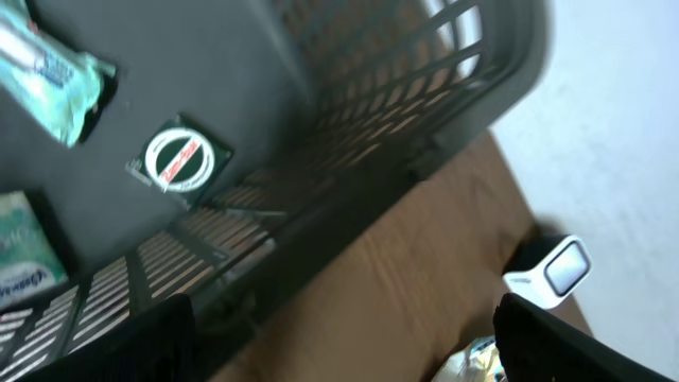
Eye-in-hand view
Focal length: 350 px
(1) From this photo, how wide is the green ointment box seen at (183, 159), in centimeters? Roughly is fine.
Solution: 6
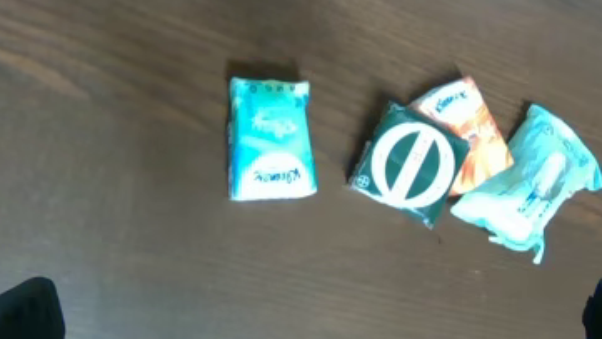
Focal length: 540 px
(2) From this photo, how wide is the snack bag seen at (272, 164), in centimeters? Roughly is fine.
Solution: 5
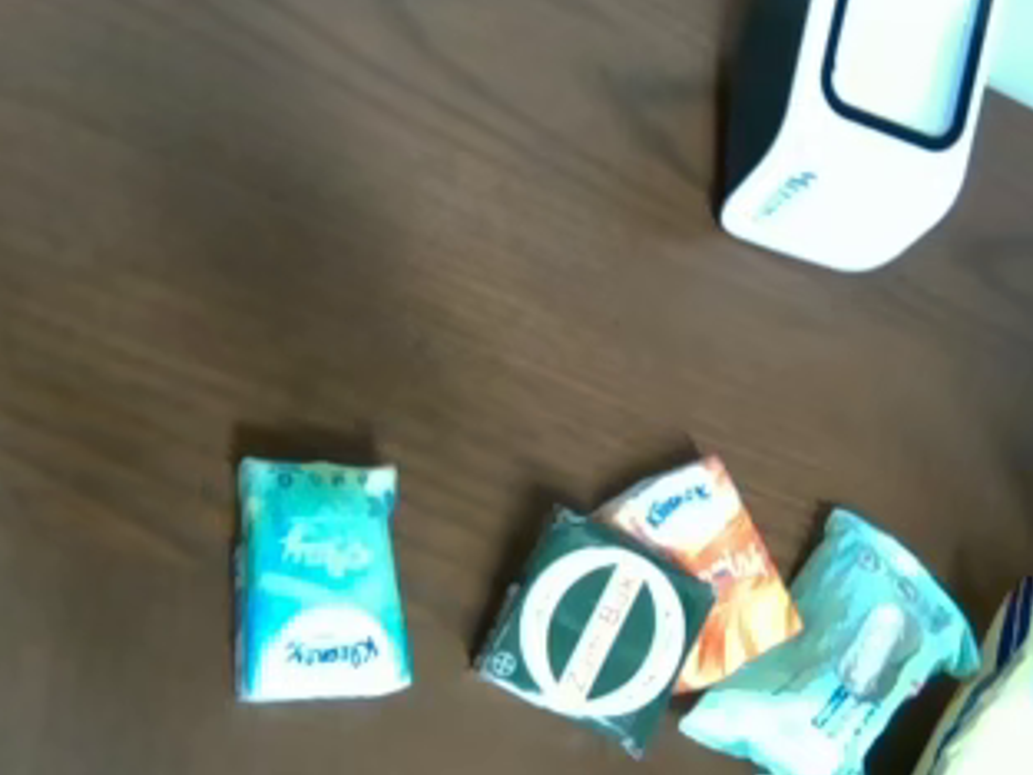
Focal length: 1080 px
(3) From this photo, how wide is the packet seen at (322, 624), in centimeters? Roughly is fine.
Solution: 5
